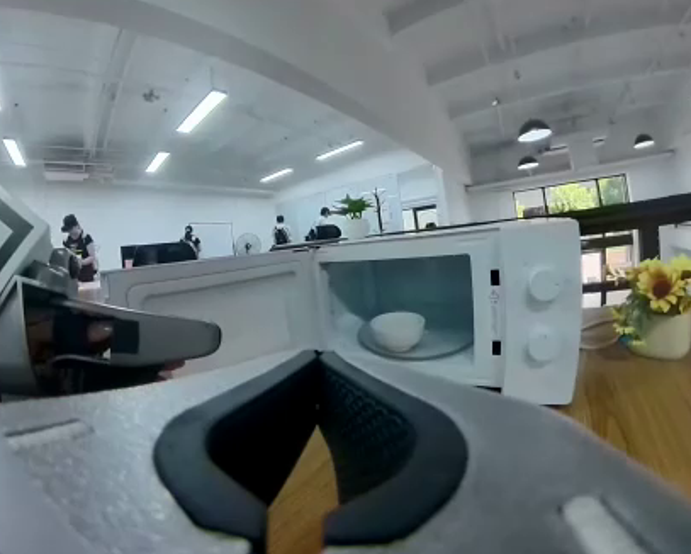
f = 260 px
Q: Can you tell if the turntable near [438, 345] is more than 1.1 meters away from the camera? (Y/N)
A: N.
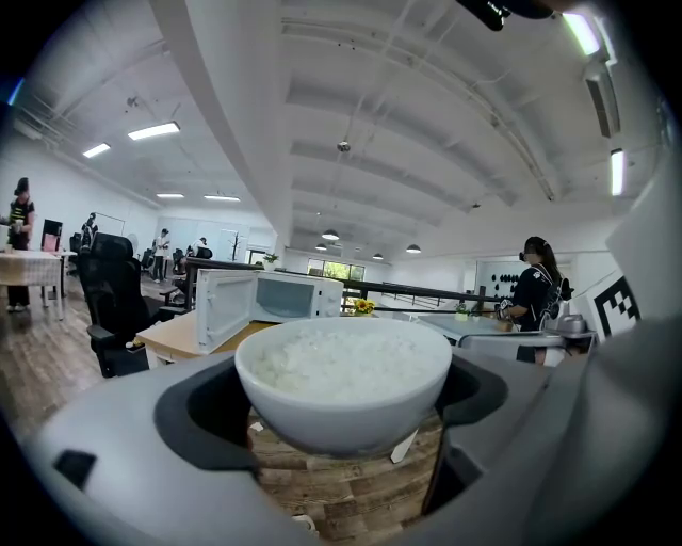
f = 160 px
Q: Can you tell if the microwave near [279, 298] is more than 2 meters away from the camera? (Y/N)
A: N.
